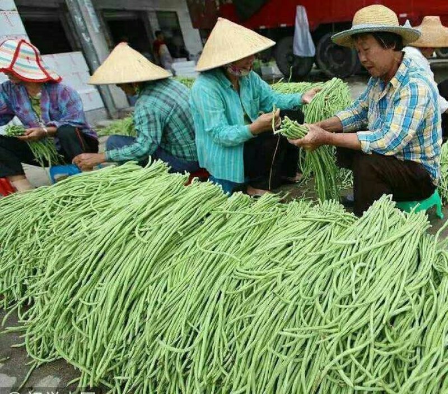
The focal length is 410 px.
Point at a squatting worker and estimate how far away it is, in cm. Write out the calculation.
Pixel: (385, 116)
Edge pixels: (379, 5), (396, 200)
Apparent span = sqrt((396 - 379)^2 + (200 - 5)^2) = 196 px
Actual span ≈ 75.5 cm
Depth = focal length * actual span / apparent span = 410 * 75.5 / 196 = 157.9 cm
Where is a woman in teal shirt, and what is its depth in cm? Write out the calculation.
Pixel: (238, 113)
Edge pixels: (226, 20), (250, 193)
Apparent span = sqrt((250 - 226)^2 + (193 - 20)^2) = 175 px
Actual span ≈ 85.6 cm
Depth = focal length * actual span / apparent span = 410 * 85.6 / 175 = 200.5 cm
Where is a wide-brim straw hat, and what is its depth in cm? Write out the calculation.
Pixel: (375, 24)
Edge pixels: (331, 37), (418, 30)
Apparent span = sqrt((418 - 331)^2 + (37 - 30)^2) = 87 px
Actual span ≈ 31.4 cm
Depth = focal length * actual span / apparent span = 410 * 31.4 / 87 = 148.0 cm
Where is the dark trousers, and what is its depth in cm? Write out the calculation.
Pixel: (383, 178)
Edge pixels: (337, 164), (435, 187)
Apparent span = sqrt((435 - 337)^2 + (187 - 164)^2) = 101 px
Actual span ≈ 39.9 cm
Depth = focal length * actual span / apparent span = 410 * 39.9 / 101 = 162.0 cm
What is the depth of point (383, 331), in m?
1.06
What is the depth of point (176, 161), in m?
2.26
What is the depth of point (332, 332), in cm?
106.2
